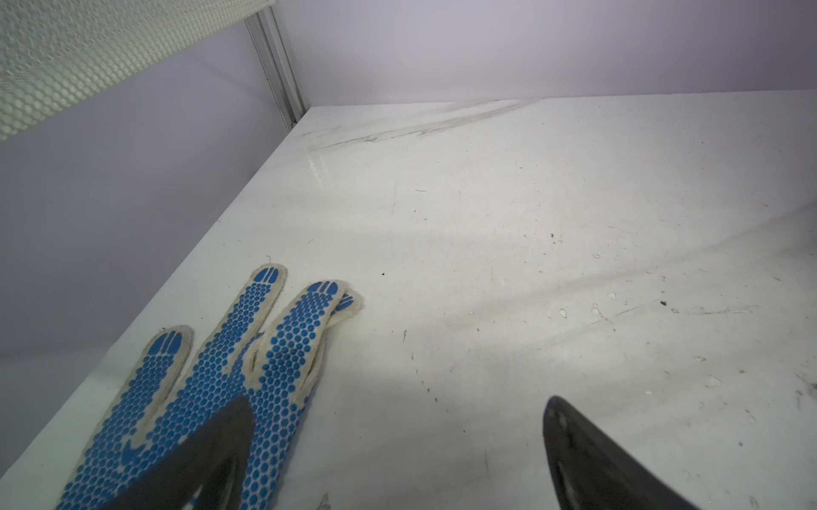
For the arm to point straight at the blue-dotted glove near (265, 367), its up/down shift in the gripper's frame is 3.5 centimeters down.
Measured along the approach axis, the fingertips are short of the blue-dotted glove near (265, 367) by 5.2 centimeters.
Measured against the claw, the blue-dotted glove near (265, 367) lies left.
